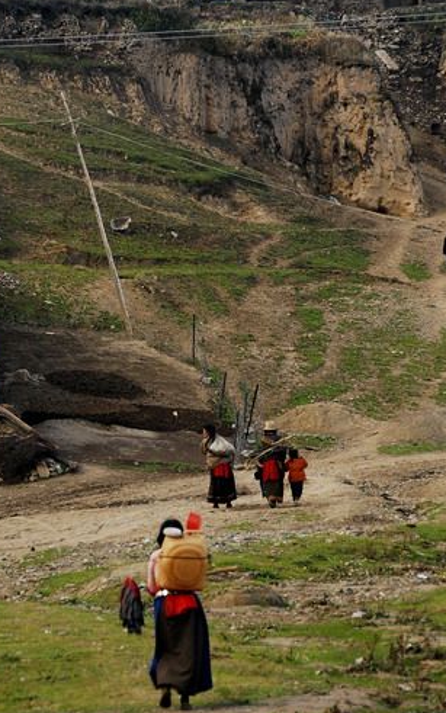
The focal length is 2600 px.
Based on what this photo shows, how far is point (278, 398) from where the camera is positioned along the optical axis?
49.2m

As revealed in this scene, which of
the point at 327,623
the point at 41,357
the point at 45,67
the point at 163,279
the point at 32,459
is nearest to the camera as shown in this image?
the point at 327,623

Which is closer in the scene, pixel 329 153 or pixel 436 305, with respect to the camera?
pixel 436 305

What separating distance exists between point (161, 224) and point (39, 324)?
12717mm

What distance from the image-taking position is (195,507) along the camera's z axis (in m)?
35.0

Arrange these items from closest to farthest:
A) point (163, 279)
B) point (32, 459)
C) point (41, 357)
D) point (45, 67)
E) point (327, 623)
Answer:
point (327, 623)
point (32, 459)
point (41, 357)
point (163, 279)
point (45, 67)

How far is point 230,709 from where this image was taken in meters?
21.8

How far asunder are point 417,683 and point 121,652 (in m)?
2.84

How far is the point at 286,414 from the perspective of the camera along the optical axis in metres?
46.5

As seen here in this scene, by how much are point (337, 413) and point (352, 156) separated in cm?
3067

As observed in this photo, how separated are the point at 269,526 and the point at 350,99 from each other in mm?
45117

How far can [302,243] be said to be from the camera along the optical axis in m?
65.2

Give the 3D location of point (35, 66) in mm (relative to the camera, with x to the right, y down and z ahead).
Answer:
(-5390, -8356, 74685)

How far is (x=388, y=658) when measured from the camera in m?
24.1

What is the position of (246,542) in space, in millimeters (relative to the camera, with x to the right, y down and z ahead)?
(278, 2226, 31130)

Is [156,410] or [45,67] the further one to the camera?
[45,67]

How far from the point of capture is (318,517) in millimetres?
33299

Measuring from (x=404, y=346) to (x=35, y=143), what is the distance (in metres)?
17.1

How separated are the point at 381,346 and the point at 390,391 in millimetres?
4182

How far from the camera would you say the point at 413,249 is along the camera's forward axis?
66600 millimetres

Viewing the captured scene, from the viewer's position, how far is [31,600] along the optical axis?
28.4 m

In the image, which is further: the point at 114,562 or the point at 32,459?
the point at 32,459

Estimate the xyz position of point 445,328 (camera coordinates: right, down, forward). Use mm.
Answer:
(4808, -597, 56212)
